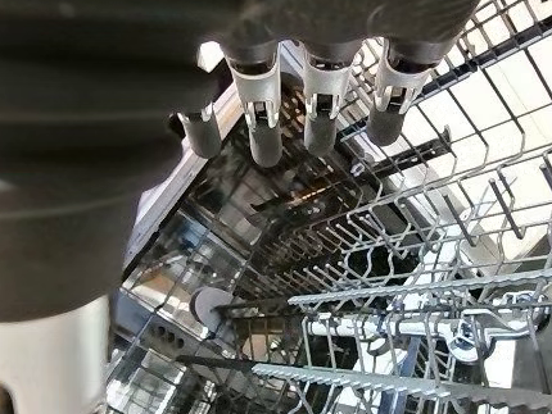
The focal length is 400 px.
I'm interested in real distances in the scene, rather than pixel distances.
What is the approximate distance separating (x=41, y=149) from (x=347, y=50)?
110 millimetres

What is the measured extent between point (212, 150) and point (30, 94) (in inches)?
5.16

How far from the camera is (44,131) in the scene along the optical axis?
0.172 feet

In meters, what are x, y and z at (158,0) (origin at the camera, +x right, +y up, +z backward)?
(-0.014, 0.025, -0.052)

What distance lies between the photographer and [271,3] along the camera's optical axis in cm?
7.5

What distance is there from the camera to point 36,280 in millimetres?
61

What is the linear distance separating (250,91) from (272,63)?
0.018 meters

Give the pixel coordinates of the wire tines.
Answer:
[456, 406]

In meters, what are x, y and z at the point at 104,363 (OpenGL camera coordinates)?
(-0.037, -0.034, -0.084)

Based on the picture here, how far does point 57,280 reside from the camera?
62 millimetres

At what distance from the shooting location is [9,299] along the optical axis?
0.199 feet

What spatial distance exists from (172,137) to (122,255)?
0.023 metres

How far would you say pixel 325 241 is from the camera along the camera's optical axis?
0.577 metres

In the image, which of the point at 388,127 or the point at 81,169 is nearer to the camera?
the point at 81,169

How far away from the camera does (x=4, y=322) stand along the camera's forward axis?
6.2 cm

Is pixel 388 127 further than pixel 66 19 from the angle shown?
Yes

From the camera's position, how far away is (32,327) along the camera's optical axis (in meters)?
0.065

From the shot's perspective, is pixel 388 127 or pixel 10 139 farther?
pixel 388 127
